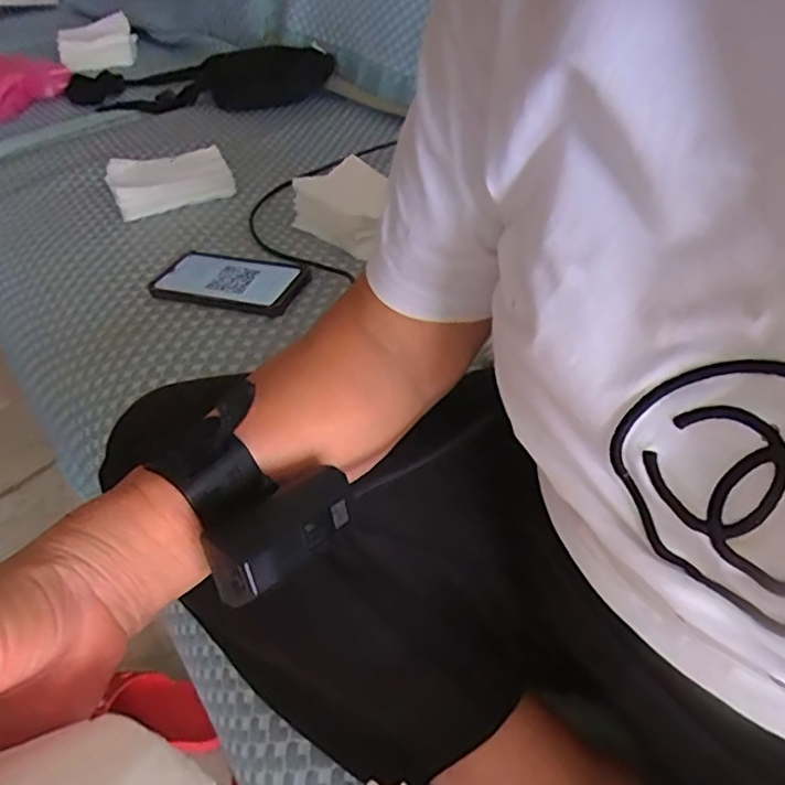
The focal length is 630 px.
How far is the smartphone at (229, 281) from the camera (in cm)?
65.7
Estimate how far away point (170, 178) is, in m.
0.81
